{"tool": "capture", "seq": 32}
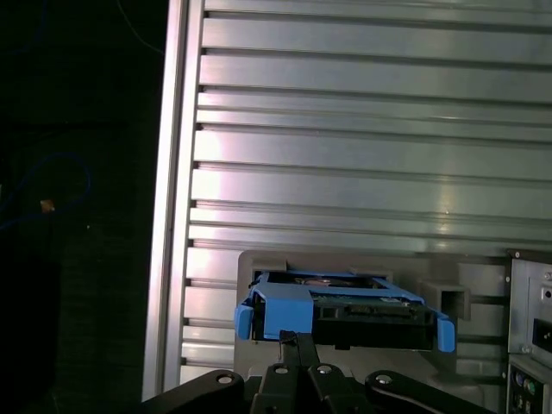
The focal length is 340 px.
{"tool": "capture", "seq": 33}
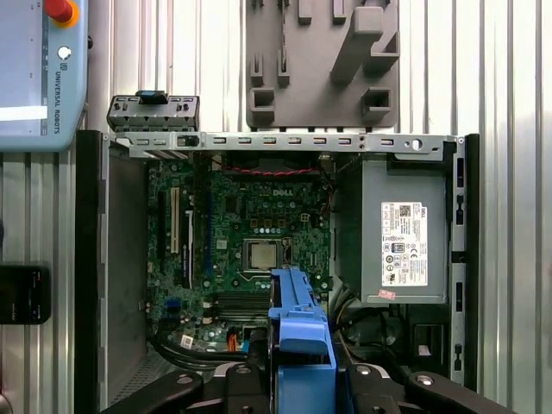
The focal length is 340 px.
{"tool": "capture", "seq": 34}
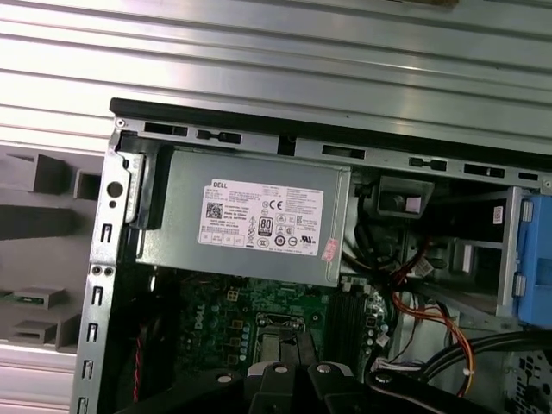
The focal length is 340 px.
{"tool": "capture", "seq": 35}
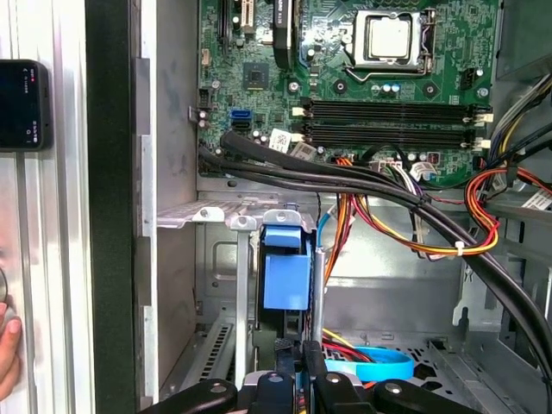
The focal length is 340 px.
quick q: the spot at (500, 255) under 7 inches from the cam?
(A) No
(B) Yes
(A)
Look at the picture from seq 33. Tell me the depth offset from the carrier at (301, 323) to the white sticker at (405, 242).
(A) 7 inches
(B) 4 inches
(A)
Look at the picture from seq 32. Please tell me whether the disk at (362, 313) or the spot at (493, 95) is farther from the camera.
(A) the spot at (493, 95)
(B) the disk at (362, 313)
(A)
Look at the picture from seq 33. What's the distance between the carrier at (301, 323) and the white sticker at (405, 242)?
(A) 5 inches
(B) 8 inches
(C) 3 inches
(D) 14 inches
(B)
